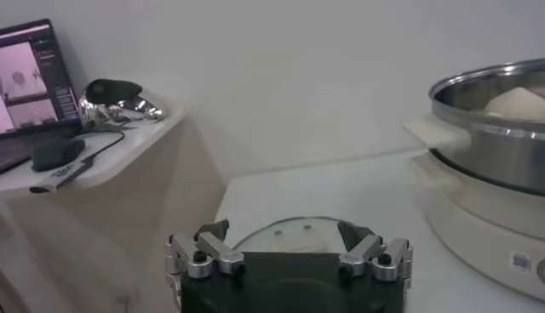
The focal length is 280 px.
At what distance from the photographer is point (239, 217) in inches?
22.91

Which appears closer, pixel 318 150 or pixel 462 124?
pixel 462 124

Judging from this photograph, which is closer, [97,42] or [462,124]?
[462,124]

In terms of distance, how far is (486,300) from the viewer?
0.334 metres

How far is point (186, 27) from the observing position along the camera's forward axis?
615 millimetres

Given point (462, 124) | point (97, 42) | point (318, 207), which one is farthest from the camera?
point (97, 42)

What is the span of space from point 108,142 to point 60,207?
477mm

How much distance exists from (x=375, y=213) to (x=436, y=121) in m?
0.227

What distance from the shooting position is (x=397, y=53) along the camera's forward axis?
2.031 feet

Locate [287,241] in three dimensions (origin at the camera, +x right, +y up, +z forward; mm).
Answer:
(22, -139, 462)

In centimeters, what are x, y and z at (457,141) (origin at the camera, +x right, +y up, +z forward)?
(20.4, 1.7, 30.8)

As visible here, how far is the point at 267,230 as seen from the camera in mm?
510

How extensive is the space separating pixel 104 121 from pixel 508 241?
73.1 centimetres

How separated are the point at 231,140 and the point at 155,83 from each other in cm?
22.6

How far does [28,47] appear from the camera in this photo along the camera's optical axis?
63.0 cm

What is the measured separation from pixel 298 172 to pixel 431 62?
0.394 m

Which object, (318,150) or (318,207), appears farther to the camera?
(318,150)

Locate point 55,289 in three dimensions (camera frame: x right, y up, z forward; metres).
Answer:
(-0.700, -0.424, 0.890)

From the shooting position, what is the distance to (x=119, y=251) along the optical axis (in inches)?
34.91

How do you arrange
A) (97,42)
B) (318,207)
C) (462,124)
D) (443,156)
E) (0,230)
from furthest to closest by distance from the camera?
(0,230)
(97,42)
(318,207)
(443,156)
(462,124)

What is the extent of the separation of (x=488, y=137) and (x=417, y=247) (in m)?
0.213

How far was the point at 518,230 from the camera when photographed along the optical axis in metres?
0.297

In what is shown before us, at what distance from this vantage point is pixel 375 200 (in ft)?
1.803
